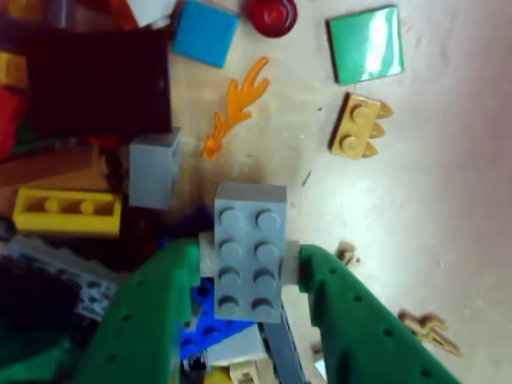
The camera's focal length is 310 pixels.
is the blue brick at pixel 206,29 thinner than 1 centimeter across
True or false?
false
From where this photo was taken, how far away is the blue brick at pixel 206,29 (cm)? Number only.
12
